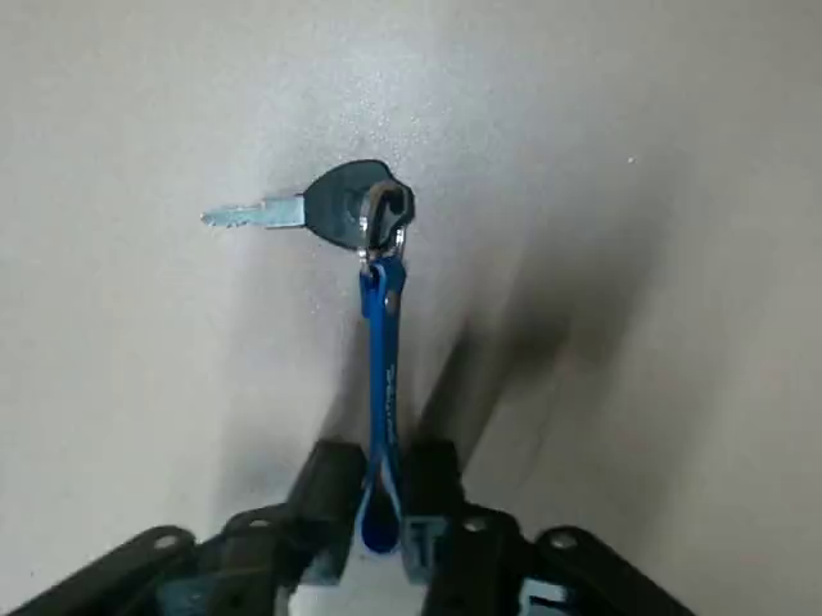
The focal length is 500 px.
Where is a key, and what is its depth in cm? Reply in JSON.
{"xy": [329, 205], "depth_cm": 15.1}
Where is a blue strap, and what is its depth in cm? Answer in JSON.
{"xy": [380, 285], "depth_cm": 14.9}
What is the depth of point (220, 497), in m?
0.172
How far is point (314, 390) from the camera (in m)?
0.166
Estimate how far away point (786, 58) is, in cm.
14.8
